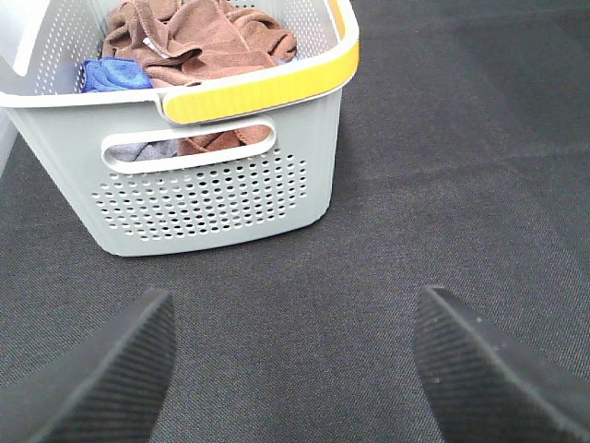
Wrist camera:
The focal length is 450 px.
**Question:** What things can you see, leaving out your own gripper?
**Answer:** A plastic basket, brown and blue fabric items, a dark fabric surface.

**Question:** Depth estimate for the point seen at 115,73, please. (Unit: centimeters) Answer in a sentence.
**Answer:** Its depth is about 48.4 centimetres.

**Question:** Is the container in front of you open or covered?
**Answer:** It is open at the top, with no lid on it.

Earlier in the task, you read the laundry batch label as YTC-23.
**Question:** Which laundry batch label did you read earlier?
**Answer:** The laundry batch label I read was YTC-23.

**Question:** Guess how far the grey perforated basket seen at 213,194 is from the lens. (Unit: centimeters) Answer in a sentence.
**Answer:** It's roughly 36.8 centimetres from the lens.

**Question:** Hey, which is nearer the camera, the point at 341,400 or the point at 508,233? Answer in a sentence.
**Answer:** It looks like the point at 341,400 is nearer.

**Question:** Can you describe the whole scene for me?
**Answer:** A light grey plastic basket with small holes and a yellow strip on its rim sits on a dark woven surface. Crumpled fabric items, mostly brown with some blue, are inside it. Two dark, blurry gripper fingers show at the bottom of the view, and the surface between them is empty.

